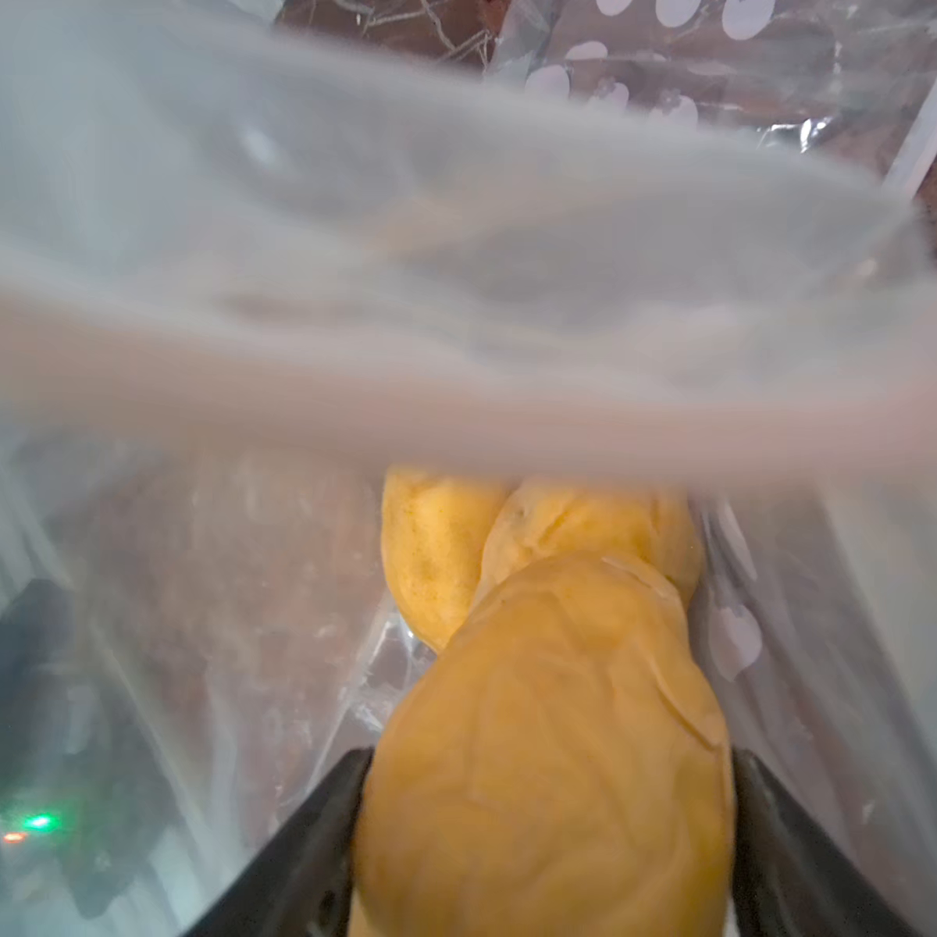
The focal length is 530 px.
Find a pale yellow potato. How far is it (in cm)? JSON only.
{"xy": [549, 805], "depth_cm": 6.8}
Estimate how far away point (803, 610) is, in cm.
19.9
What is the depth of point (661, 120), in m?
0.256
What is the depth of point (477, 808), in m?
0.068
